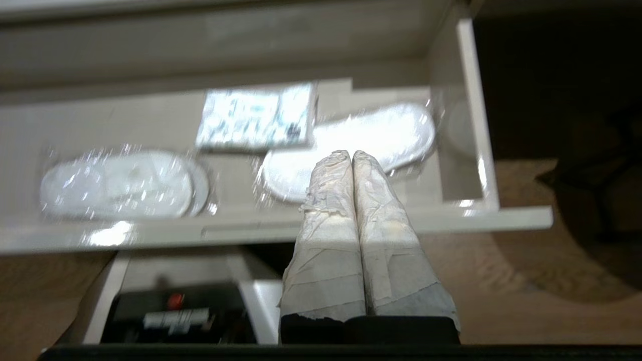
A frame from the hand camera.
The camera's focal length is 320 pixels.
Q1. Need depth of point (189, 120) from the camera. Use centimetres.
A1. 56.4

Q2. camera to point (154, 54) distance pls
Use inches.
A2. 20.0

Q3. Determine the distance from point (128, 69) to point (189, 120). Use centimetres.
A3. 13.3

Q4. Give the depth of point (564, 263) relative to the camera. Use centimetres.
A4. 85.4

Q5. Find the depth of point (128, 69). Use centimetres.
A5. 55.2

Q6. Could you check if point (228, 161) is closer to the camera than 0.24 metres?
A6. No.

